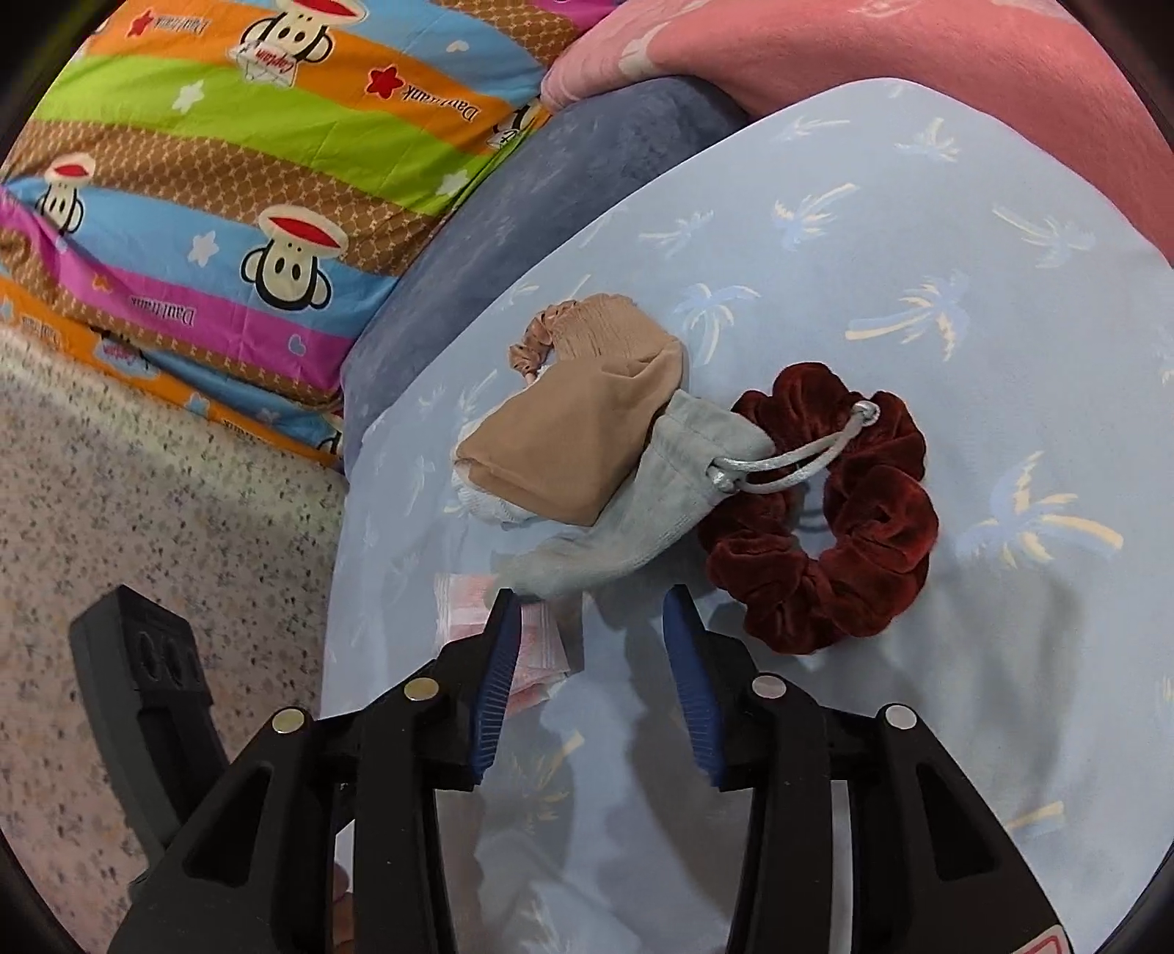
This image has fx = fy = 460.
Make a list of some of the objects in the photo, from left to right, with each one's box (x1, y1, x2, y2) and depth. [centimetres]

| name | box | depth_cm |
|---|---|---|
| white cloth | [451, 410, 537, 525] | 21.2 |
| brown fabric pouch | [456, 296, 683, 526] | 16.5 |
| brown satin scrunchie | [508, 299, 577, 385] | 26.2 |
| brown satin scrunchie | [699, 363, 938, 655] | 9.9 |

